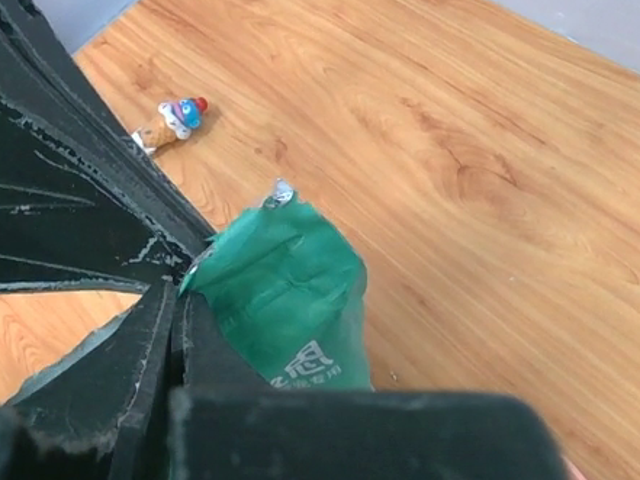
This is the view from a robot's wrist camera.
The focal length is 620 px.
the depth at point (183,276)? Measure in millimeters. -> The camera is 148 millimeters from point (183,276).
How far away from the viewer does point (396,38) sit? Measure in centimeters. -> It's about 61.3 centimeters away.
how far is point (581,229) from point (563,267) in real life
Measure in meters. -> About 0.034 meters apart.
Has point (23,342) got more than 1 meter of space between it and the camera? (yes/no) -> no
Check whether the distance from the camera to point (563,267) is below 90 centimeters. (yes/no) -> yes
